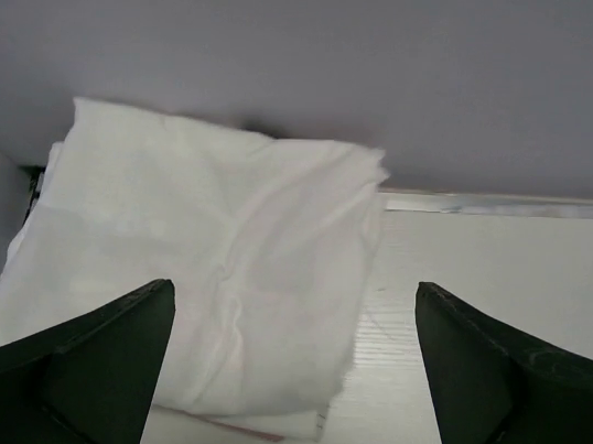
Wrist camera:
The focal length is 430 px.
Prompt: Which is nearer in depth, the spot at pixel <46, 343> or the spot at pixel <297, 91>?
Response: the spot at pixel <46, 343>

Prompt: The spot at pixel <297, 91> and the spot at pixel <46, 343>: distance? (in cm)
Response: about 27.1 centimetres

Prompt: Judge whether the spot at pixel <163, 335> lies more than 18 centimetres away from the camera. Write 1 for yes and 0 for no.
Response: 0

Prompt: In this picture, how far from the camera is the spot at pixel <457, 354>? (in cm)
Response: about 10.4 centimetres

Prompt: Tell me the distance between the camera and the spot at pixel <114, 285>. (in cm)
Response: about 29.3 centimetres

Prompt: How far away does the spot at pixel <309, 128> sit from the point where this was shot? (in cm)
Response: about 36.9 centimetres

